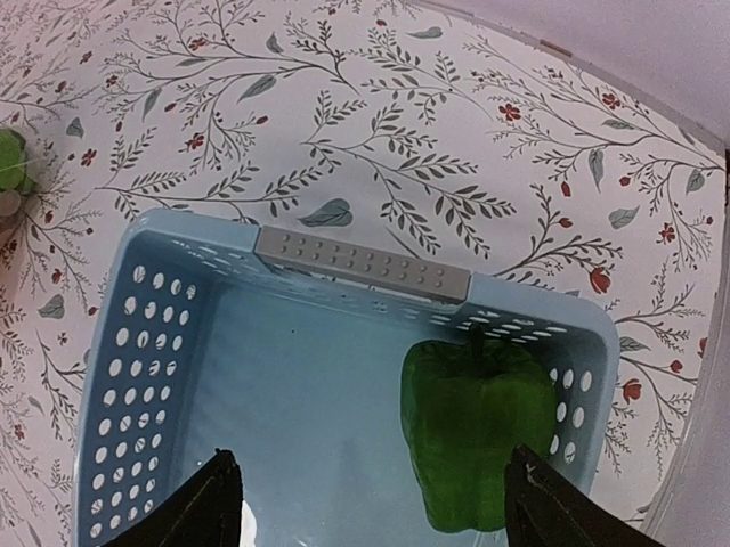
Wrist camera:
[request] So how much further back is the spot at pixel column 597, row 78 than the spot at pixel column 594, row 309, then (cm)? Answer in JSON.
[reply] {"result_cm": 11.7}
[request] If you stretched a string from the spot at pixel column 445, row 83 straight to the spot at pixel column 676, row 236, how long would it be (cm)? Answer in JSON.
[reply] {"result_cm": 19.9}
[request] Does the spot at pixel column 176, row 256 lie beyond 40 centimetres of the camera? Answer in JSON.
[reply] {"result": false}
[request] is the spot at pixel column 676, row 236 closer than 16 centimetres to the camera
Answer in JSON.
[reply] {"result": false}
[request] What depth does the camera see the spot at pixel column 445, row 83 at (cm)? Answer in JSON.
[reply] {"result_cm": 24.6}
